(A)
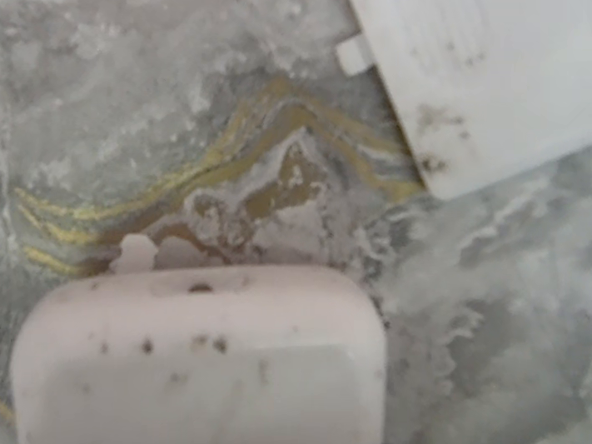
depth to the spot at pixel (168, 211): 9.0cm
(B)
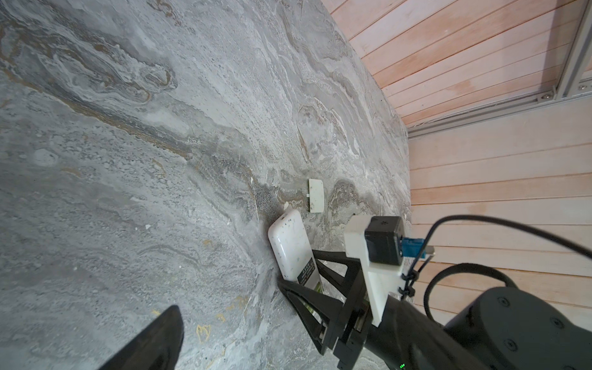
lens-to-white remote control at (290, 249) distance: 25.1cm
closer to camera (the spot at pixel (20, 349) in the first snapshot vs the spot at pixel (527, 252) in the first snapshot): The spot at pixel (20, 349) in the first snapshot
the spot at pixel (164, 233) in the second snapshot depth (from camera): 17.2cm
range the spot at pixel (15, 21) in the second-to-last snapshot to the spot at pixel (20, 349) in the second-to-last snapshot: 4.6cm
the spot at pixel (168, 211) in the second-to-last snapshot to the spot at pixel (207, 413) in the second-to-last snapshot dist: 3.0cm
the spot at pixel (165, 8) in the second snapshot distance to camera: 19.5cm
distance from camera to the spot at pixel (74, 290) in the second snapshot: 13.0cm
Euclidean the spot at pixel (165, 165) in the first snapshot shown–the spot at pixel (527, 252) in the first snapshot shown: 5.8cm
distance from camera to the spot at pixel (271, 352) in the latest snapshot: 24.1cm
